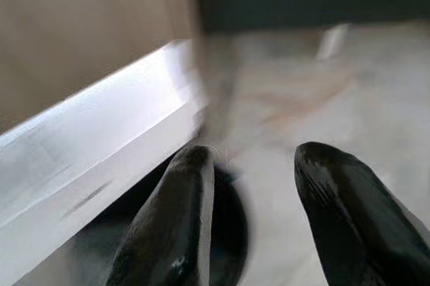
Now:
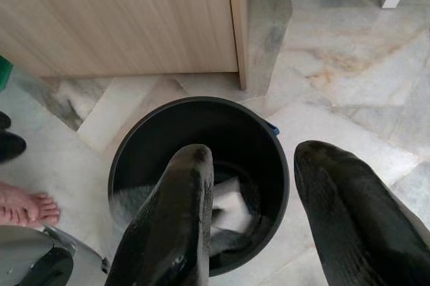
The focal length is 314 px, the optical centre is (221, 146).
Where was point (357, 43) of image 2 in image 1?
[303, 88]
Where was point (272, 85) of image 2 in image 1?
[230, 130]
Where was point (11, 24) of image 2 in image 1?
out of view
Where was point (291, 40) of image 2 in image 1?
[244, 89]
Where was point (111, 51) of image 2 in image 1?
hidden
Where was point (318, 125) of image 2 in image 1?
[276, 164]
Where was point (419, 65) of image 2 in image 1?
[358, 104]
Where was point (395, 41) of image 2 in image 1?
[334, 85]
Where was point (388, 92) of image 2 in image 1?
[335, 129]
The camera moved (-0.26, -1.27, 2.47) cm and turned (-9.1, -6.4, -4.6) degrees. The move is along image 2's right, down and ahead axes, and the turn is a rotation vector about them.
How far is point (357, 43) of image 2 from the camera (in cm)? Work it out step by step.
Same point in image 1: (303, 88)
Lens distortion: small
With the camera's turn undone = (303, 88) rotated by (9.1, 6.4, 4.6) degrees = (353, 40)
Parallax in x = 353 − 357 = -4 px, too small to triangulate
Estimated depth ≈ 81.2 cm
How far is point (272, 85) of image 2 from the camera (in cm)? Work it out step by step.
Same point in image 1: (230, 130)
Lens distortion: small
With the camera's turn undone = (230, 130) rotated by (9.1, 6.4, 4.6) degrees = (269, 81)
Parallax in y = 81 − 85 = -4 px, too small to triangulate
Estimated depth ≈ 81.7 cm
